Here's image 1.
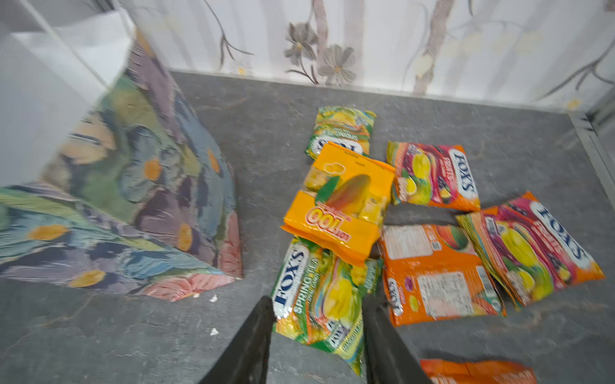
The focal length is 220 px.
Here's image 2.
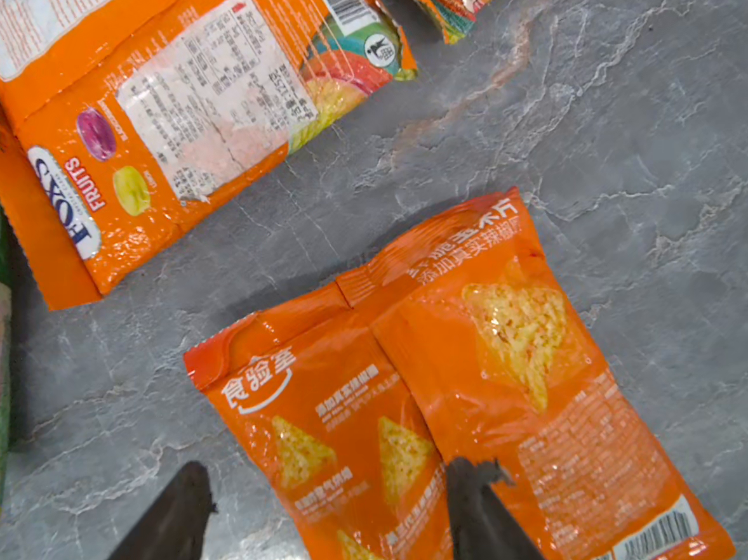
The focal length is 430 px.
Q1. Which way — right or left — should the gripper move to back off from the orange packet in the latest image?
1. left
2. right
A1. 2

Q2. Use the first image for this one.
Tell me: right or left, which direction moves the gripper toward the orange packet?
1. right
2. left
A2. 1

